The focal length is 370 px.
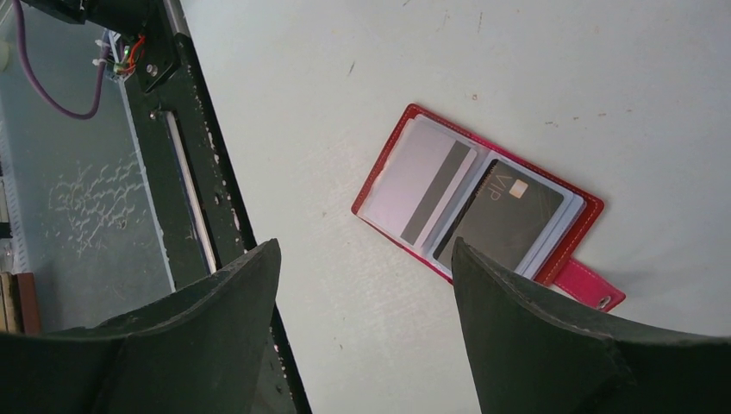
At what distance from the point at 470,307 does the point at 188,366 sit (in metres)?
0.085

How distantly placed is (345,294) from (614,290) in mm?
200

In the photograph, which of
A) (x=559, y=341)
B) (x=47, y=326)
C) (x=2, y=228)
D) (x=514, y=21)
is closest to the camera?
(x=559, y=341)

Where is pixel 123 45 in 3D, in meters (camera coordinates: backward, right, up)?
(-0.516, -0.344, 0.227)

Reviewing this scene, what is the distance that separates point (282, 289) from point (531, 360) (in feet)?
1.016

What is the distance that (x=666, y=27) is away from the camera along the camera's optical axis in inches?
8.91

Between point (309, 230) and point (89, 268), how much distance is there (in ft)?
1.262

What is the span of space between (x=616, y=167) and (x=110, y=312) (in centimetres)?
58.5

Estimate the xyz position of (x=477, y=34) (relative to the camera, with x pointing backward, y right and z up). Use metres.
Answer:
(-0.280, 0.083, 0.131)

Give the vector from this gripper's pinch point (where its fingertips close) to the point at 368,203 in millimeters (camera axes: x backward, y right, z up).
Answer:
(-158, 1, 19)

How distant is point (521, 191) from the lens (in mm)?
251

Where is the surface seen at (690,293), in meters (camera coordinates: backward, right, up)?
(-0.216, 0.189, -0.051)

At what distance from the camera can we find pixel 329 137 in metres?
0.341

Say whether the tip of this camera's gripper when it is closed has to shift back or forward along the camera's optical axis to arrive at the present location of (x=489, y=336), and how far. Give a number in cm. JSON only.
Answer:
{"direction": "back", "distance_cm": 4.6}

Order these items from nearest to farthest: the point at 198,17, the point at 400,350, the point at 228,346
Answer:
1. the point at 228,346
2. the point at 400,350
3. the point at 198,17

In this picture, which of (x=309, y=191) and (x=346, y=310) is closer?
(x=346, y=310)

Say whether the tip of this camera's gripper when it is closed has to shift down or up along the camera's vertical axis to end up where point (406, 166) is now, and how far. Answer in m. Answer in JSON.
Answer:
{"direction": "up", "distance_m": 0.048}

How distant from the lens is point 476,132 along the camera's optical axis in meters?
0.278

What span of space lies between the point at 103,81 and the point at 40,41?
22.8 centimetres

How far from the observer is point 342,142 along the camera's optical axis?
0.334 m

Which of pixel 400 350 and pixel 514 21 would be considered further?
pixel 400 350

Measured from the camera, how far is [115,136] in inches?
19.69

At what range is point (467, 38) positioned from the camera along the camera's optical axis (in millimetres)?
284

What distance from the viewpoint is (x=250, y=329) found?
0.109 m

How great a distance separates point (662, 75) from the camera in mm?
226

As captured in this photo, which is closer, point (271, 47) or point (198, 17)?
point (271, 47)

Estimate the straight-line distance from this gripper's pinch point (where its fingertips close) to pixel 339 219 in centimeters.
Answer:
18.5
